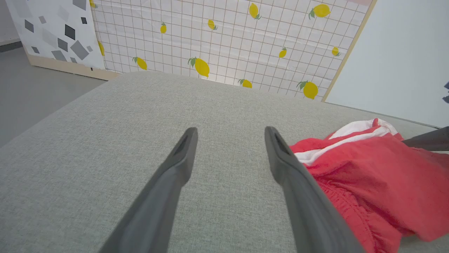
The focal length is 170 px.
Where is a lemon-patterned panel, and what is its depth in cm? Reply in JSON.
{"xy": [228, 39], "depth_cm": 80.7}
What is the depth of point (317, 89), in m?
0.883
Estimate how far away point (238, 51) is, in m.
0.833
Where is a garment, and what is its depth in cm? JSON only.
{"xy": [368, 168], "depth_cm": 15.5}
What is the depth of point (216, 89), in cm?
37.9
